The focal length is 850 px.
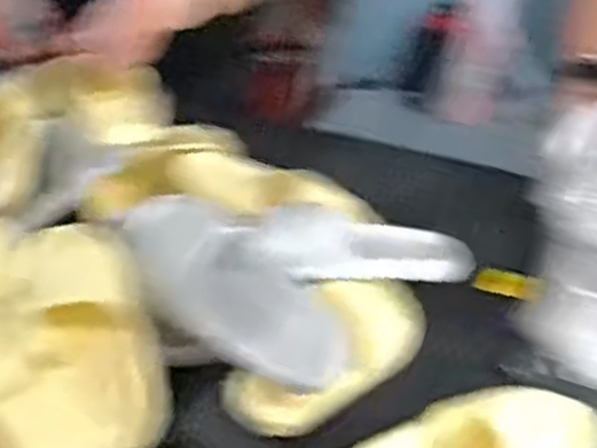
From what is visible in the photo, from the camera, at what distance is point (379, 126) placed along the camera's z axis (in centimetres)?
176.7

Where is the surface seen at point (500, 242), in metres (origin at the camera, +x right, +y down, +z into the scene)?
(0.273, 0.025, 1.143)

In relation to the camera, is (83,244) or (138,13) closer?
(83,244)

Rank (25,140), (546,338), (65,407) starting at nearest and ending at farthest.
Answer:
(65,407), (546,338), (25,140)

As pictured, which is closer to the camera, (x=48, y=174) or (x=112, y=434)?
(x=112, y=434)

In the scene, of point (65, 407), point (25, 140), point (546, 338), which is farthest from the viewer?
point (25, 140)

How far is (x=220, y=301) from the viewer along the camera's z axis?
835mm

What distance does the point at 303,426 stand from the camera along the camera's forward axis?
797mm

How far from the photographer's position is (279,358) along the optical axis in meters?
0.839

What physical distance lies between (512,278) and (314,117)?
0.953 m

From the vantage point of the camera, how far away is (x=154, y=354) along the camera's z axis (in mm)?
830

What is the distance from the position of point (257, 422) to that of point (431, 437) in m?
0.166

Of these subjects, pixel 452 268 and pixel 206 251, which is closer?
pixel 206 251

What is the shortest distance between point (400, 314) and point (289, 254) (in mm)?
136

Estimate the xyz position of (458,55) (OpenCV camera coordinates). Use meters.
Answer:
(0.321, -0.336, 1.705)

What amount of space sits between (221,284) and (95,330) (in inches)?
5.08

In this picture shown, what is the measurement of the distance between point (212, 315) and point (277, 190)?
214mm

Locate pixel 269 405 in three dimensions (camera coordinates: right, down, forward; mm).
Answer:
(-27, 170, 792)

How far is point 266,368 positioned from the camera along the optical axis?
0.837m

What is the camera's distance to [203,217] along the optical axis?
0.836m

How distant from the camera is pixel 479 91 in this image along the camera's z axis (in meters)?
1.698

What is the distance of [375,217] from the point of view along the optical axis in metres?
1.068

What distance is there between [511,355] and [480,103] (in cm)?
89.0
